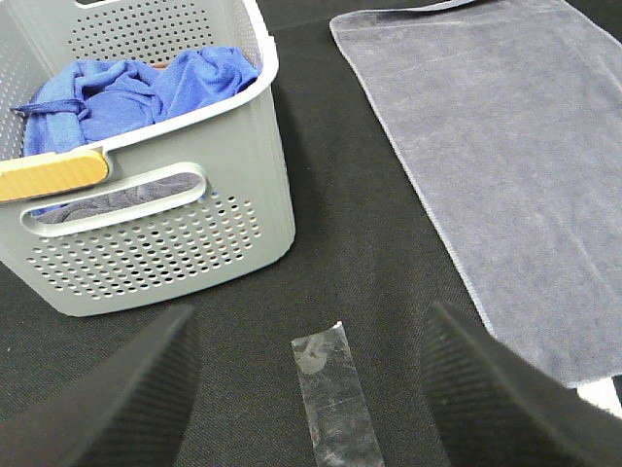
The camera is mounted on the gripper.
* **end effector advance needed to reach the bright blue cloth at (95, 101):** 39.5 centimeters
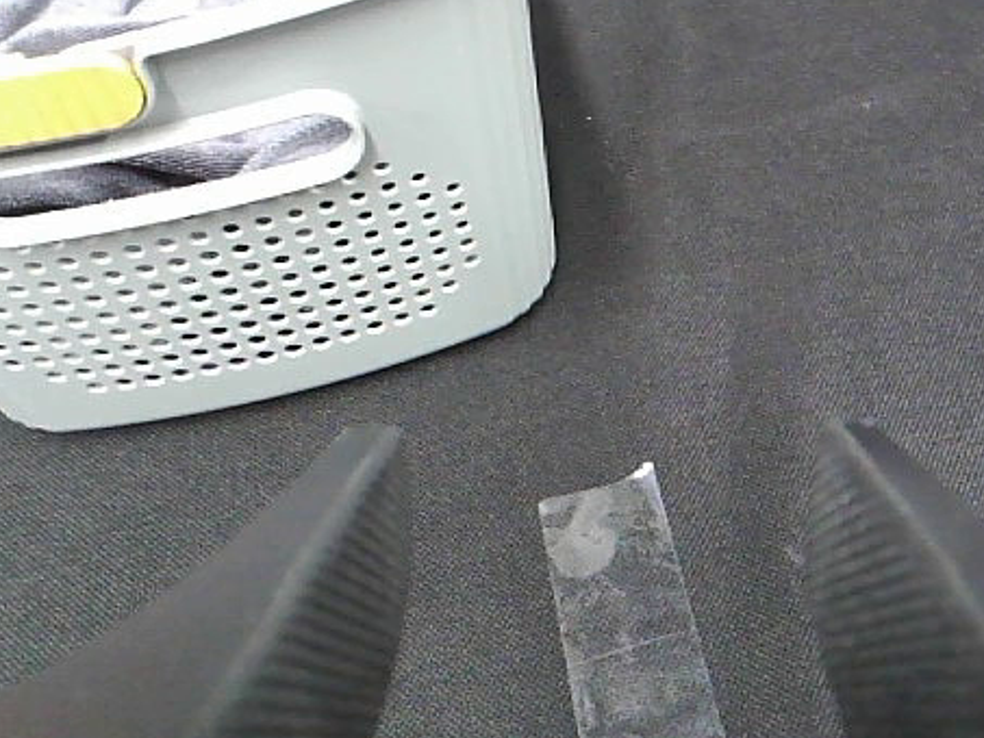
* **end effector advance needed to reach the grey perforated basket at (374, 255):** 24.3 centimeters
